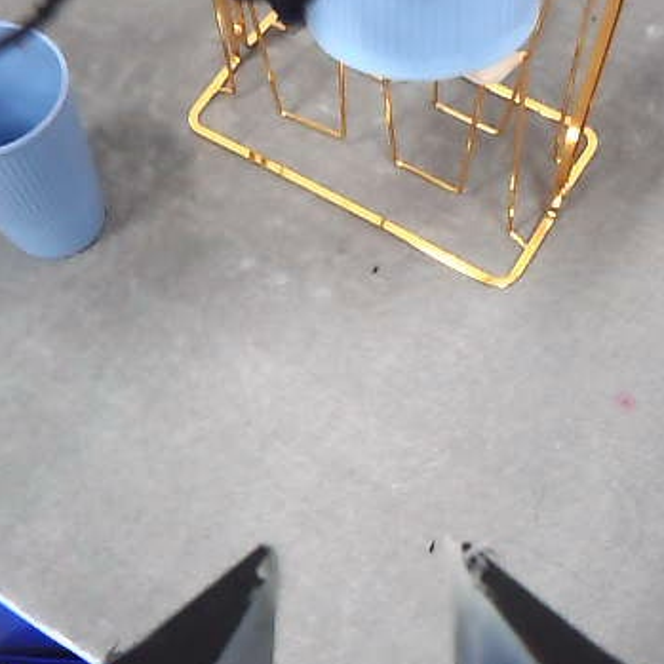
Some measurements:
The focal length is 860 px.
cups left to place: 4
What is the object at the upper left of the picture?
A blue ribbed cup
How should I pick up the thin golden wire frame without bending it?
Gently, by its thicker outer bars
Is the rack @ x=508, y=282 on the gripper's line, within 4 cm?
Nope.
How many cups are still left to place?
There are 4 cups left to place.
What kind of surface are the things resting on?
They are on a plain grey surface that looks like concrete.
